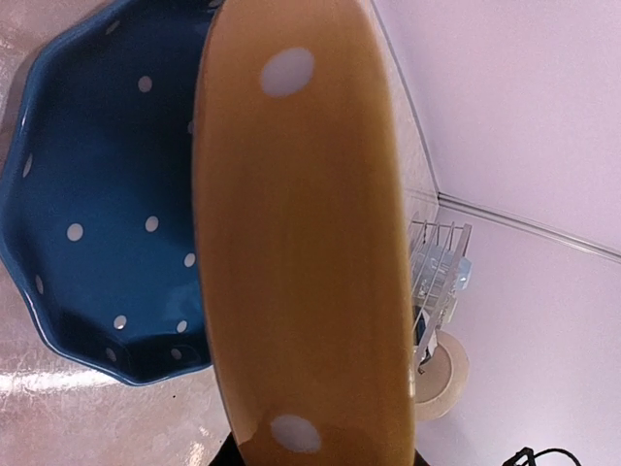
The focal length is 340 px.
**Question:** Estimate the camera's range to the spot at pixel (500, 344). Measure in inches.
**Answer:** 32.6

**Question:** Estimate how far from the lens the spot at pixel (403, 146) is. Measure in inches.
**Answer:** 18.0

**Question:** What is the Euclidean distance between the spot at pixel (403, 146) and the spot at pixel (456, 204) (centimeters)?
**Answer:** 57.2

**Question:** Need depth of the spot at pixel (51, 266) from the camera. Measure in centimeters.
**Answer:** 10.3

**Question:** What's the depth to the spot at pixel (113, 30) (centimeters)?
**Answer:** 9.1

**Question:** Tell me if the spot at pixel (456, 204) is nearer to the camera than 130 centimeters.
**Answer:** yes

